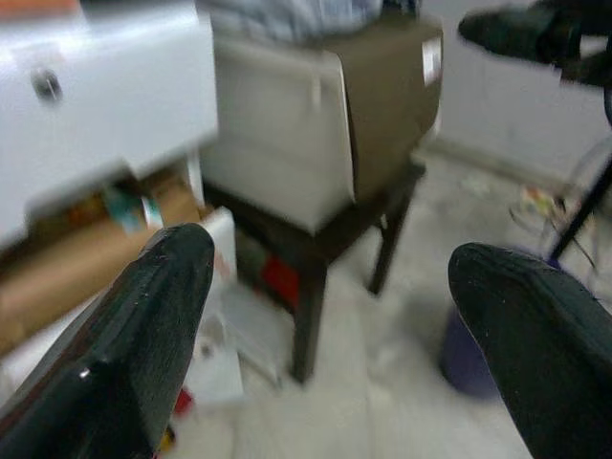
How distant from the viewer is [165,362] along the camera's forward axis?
73mm

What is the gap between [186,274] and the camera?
0.270 ft

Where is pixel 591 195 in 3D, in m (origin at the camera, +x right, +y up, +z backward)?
(0.618, 0.073, -0.851)

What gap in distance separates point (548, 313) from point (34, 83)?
40.7 centimetres

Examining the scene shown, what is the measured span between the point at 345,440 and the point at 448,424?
0.238m

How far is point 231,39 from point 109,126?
0.199 metres

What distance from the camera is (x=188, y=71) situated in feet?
1.535

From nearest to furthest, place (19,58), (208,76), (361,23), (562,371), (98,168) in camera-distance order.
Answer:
(562,371) < (19,58) < (98,168) < (208,76) < (361,23)

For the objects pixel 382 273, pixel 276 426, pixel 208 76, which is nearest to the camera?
pixel 208 76

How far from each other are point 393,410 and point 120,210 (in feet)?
2.332

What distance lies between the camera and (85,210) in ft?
1.799

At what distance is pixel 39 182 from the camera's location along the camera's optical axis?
0.370 meters

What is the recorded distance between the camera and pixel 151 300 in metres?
0.066

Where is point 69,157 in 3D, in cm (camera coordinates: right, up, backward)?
(-23.7, 7.1, -38.5)

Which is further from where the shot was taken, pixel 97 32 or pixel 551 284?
pixel 97 32

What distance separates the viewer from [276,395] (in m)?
0.885

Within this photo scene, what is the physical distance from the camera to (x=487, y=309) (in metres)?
0.086

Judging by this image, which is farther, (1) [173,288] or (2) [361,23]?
(2) [361,23]

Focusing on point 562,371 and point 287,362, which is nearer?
point 562,371

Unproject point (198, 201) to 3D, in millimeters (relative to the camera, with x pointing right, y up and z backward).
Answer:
(-179, 44, -631)

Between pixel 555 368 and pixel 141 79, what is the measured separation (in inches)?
17.93

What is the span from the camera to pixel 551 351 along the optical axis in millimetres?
66

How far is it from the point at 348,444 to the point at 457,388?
0.297 metres
